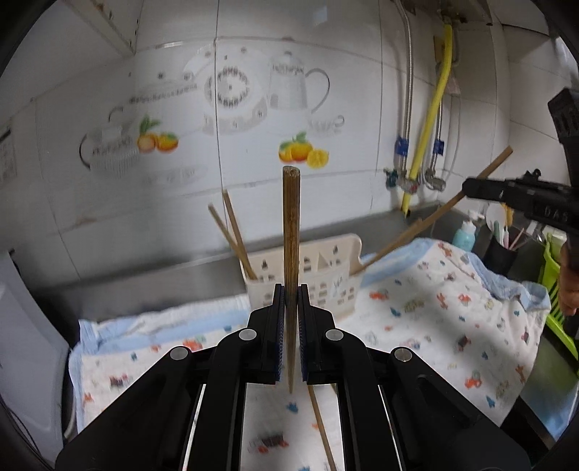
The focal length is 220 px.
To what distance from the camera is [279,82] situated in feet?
0.972

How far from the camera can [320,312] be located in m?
0.094

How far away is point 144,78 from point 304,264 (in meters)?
0.393

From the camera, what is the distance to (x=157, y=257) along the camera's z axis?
1.141 ft

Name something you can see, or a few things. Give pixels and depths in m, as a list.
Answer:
- yellow hose (431, 120): 0.388 m
- brown chopstick (291, 232): 0.103 m
- cream slotted utensil holder (326, 275): 0.307 m
- patterned cloth (434, 308): 0.388 m

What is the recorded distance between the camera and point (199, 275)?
366 mm

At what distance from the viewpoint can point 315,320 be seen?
0.089m

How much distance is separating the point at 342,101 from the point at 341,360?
415 mm

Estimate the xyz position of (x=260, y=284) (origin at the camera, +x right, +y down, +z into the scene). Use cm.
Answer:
(-4.1, 6.5, 28.1)

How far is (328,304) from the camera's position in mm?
350

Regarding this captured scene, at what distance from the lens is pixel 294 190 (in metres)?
0.095

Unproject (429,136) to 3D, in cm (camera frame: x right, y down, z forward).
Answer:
(32.6, -23.1, 42.1)

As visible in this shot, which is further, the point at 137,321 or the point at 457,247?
the point at 457,247

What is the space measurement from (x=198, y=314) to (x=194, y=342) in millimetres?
58

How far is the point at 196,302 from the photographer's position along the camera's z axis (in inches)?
15.05

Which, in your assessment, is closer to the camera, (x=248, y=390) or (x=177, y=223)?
(x=248, y=390)

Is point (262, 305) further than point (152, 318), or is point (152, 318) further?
point (152, 318)

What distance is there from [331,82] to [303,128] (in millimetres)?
107
